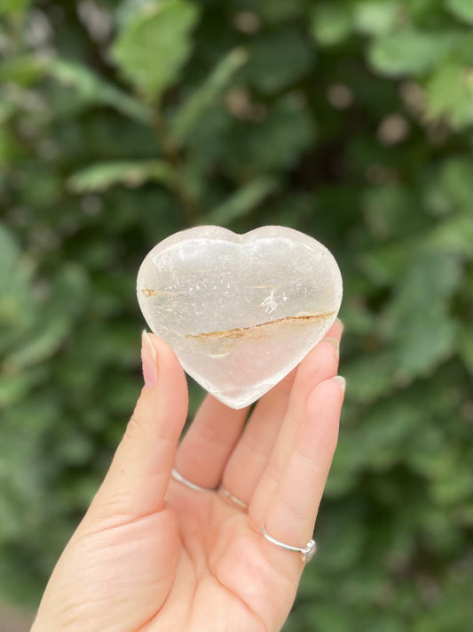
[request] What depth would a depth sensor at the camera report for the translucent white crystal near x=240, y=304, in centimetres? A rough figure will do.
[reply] 29 centimeters
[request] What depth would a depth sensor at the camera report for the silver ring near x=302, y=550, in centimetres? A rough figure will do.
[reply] 30 centimeters
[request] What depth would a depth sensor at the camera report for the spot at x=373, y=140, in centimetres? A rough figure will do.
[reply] 40 centimeters
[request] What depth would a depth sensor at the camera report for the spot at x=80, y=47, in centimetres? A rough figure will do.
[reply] 40 centimeters
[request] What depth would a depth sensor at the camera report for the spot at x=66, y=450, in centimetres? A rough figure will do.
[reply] 40 centimeters
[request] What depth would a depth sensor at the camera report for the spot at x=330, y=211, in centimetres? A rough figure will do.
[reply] 40 centimeters
